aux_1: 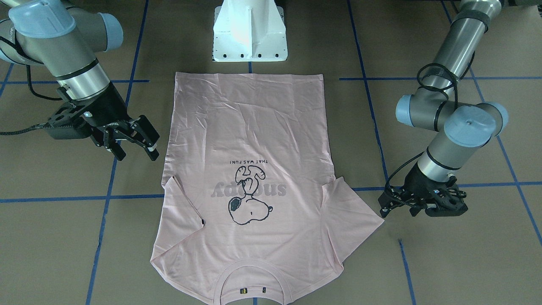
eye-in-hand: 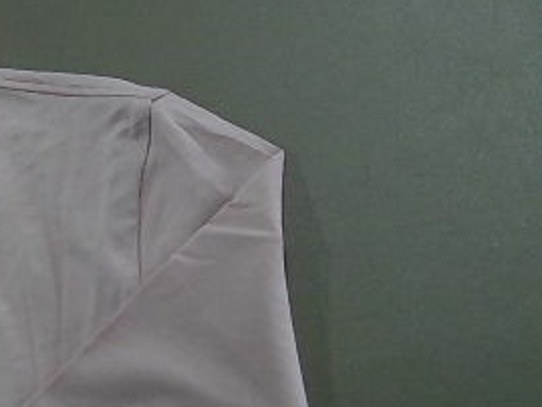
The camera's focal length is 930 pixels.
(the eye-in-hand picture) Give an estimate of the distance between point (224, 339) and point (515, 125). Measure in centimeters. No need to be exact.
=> About 14 centimeters.
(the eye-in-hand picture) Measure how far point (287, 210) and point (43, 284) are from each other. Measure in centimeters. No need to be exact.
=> About 11 centimeters.
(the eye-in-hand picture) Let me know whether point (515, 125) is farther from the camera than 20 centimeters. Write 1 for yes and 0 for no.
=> 1
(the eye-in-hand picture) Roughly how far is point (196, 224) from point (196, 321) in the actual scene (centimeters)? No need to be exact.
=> About 4 centimeters.
